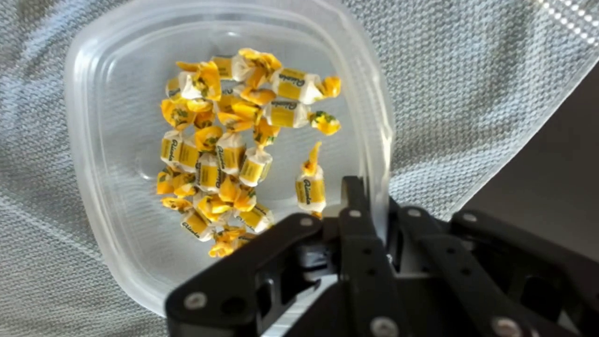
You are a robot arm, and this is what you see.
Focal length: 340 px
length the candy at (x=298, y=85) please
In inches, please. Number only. 1.4
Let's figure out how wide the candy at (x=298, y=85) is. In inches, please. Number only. 0.6
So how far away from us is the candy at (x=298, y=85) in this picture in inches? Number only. 7.0
